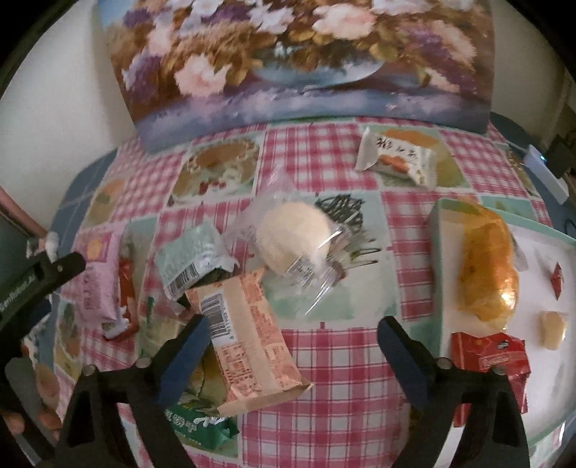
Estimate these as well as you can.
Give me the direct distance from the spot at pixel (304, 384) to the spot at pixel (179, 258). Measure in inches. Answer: Around 5 inches, point to point.
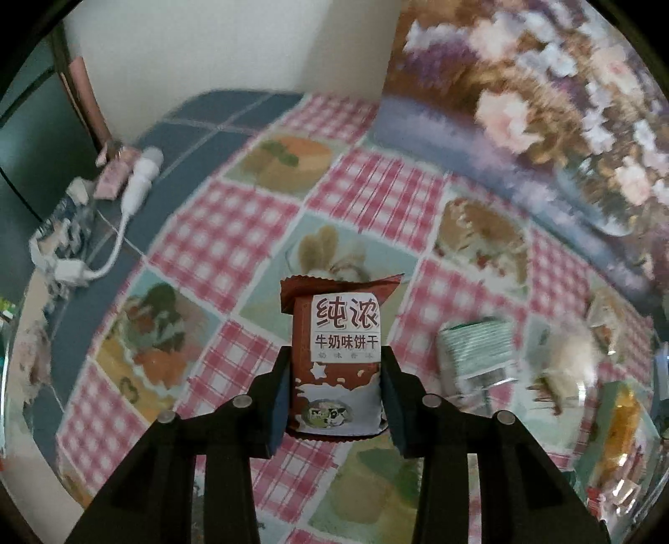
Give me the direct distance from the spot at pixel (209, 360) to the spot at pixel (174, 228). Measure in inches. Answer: Around 6 inches, point to point.
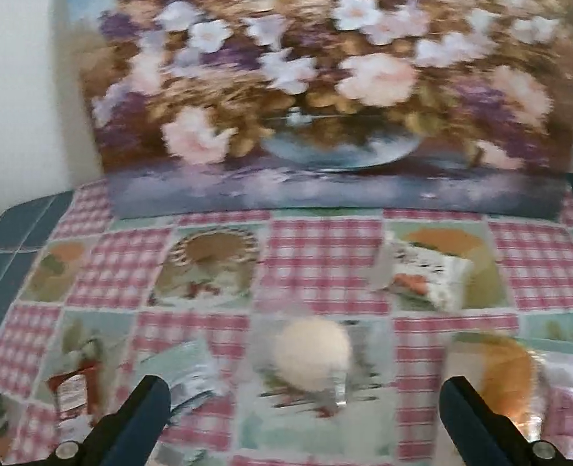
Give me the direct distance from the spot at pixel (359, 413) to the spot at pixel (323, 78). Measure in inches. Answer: Around 12 inches, point to point.
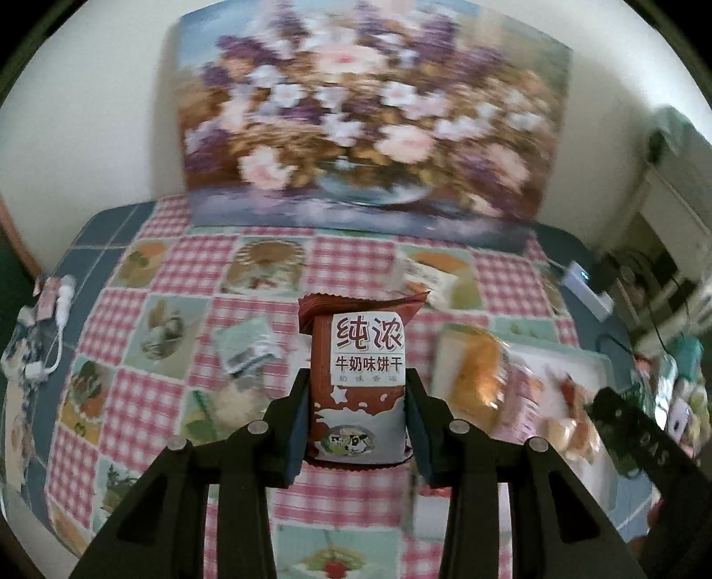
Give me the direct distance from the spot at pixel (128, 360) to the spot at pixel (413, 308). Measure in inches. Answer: Around 14 inches, point to point.
